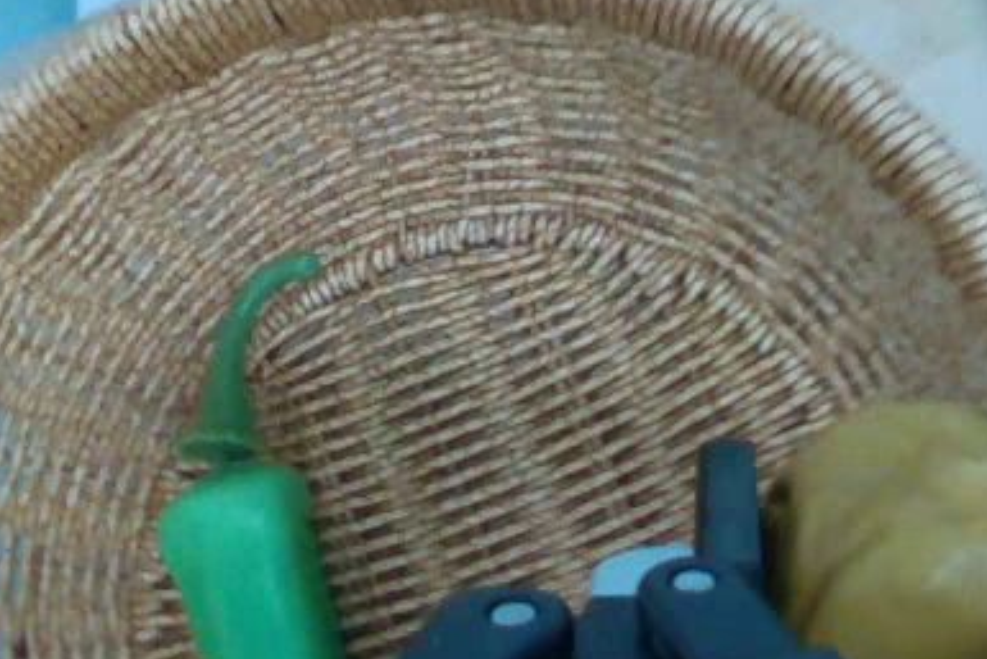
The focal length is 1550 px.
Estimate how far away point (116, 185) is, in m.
0.323
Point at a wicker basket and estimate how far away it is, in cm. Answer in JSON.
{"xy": [619, 216], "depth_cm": 33.5}
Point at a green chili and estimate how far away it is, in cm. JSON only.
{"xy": [239, 537], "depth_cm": 31.5}
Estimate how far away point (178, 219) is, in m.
0.339
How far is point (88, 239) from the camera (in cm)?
32.8
